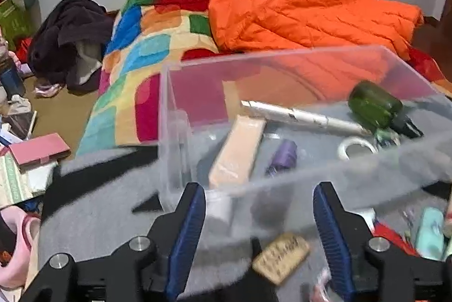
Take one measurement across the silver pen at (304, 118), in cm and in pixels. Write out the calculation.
Real size: about 14.0 cm
Edges: (242, 107), (367, 130)
Size in the image = sqrt((367 - 242)^2 + (130 - 107)^2) = 127 px
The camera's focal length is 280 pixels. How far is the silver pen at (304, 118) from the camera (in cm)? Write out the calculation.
Distance from the camera = focal length * real size / size in the image = 280 * 14.0 / 127 = 30.9 cm
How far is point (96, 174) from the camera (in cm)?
24.0
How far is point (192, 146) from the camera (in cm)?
28.1
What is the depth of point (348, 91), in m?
0.33
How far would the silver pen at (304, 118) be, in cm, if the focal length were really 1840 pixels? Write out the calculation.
Distance from the camera = focal length * real size / size in the image = 1840 * 14.0 / 127 = 202.8 cm
